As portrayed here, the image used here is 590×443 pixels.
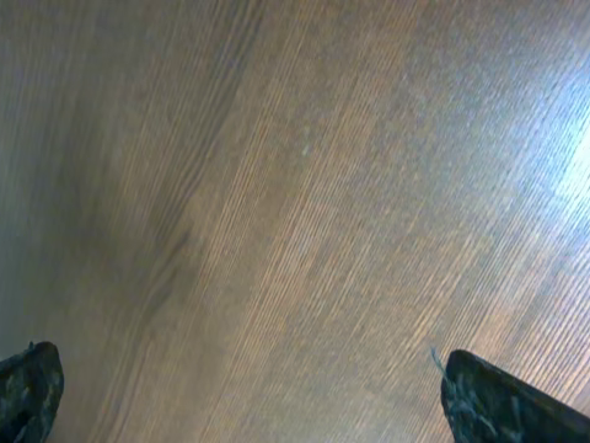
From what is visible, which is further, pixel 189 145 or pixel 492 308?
pixel 189 145

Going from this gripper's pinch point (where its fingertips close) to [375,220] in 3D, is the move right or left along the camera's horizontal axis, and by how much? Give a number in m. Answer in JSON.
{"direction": "right", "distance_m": 0.065}

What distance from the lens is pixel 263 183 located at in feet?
0.97

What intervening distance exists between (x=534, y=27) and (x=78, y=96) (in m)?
0.33

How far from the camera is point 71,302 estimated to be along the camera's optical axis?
34.8 centimetres

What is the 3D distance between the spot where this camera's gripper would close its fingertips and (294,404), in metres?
0.25

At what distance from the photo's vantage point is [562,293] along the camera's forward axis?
0.27 metres

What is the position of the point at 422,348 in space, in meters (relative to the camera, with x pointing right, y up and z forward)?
(0.089, -0.090, 0.291)

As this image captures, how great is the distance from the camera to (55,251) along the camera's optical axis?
1.128 ft

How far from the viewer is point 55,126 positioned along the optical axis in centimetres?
32.5

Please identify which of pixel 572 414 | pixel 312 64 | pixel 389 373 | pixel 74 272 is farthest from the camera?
pixel 74 272

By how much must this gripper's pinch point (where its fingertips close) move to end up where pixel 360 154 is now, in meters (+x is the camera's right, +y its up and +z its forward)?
(0.054, 0.081, 0.185)

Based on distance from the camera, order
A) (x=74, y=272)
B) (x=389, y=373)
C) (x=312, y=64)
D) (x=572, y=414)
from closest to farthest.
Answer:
(x=572, y=414) < (x=312, y=64) < (x=389, y=373) < (x=74, y=272)

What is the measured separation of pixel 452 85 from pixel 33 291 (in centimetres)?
39.2

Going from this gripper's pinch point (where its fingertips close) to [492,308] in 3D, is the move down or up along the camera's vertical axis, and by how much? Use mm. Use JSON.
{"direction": "down", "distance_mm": 23}

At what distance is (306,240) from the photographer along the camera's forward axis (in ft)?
0.97

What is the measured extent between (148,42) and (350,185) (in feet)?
0.62

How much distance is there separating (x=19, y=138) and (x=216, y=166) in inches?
7.67

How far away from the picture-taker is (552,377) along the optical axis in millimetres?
277

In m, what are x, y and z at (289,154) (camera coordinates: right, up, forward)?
(-0.005, 0.048, 0.289)

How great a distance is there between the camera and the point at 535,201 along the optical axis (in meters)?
0.26

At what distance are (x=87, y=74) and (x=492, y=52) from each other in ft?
0.97

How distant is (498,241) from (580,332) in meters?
0.08

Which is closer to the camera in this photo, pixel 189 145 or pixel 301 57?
pixel 301 57

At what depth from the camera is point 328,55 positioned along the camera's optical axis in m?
0.27

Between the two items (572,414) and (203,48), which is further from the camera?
(203,48)

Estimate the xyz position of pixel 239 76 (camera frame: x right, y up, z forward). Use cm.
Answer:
(-4.1, 10.5, 28.8)
